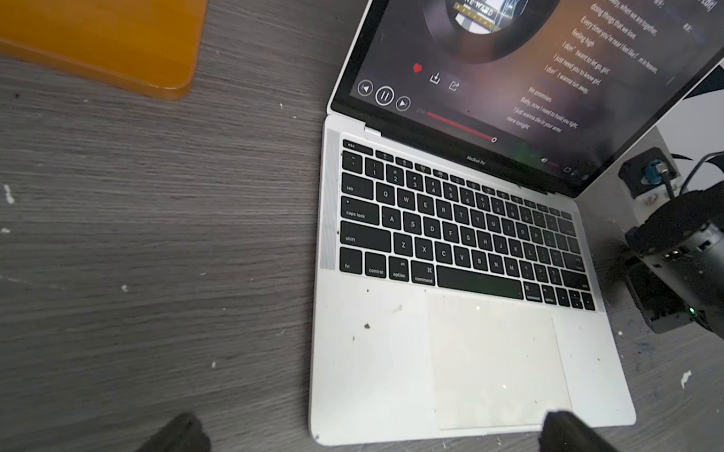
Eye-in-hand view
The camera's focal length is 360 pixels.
Is the surface at (x=413, y=356) farther from the camera than the surface at (x=194, y=248), or is it the other way around?
the surface at (x=413, y=356)
Say the depth of the surface at (x=257, y=418).
7.4 inches
What's the range from the camera to the surface at (x=300, y=283)?
8.9 inches
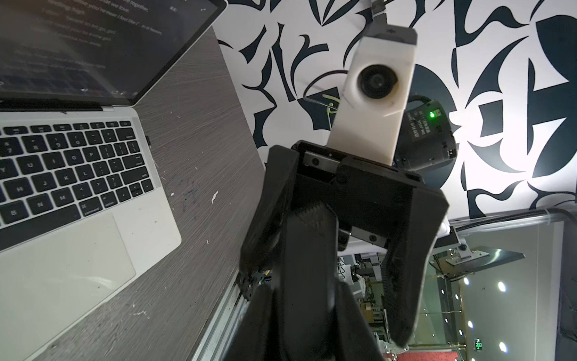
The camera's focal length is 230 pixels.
Is the surface at (x=80, y=208) farther from the camera than the surface at (x=438, y=89), or is it the other way around?
the surface at (x=438, y=89)
Say the depth of the surface at (x=349, y=54).
26.7 inches
What's the range from the camera to the surface at (x=77, y=168)?
11.0 inches
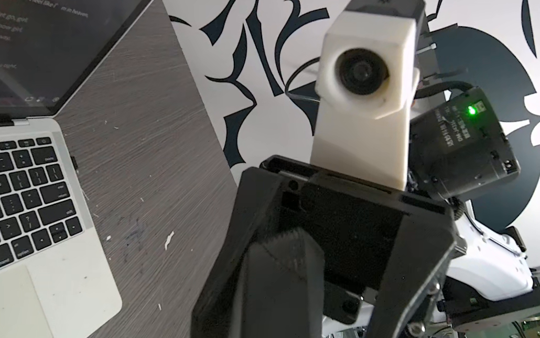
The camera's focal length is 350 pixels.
Is the surface at (x=398, y=303) farther from the camera than the surface at (x=238, y=200), or is it the other way around?
the surface at (x=238, y=200)
Say the depth of the surface at (x=395, y=220).
6.1 inches
What's the range from the camera to the surface at (x=356, y=34)?
4.8 inches
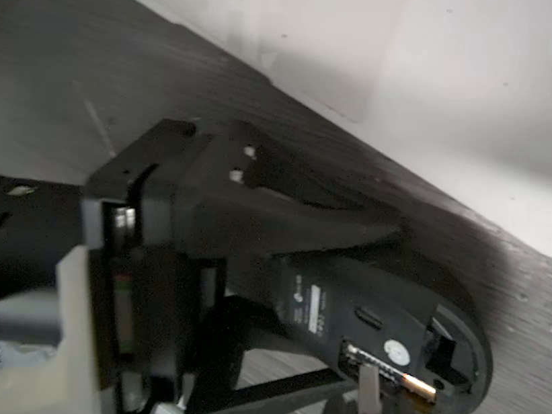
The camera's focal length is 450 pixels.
Is the surface at (x=51, y=53) farther from the camera than the surface at (x=79, y=299), or is it the other way around?
the surface at (x=51, y=53)
Say the depth of the surface at (x=165, y=48).
8.7 inches
What's the range from the camera to the surface at (x=233, y=339)?
8.2 inches
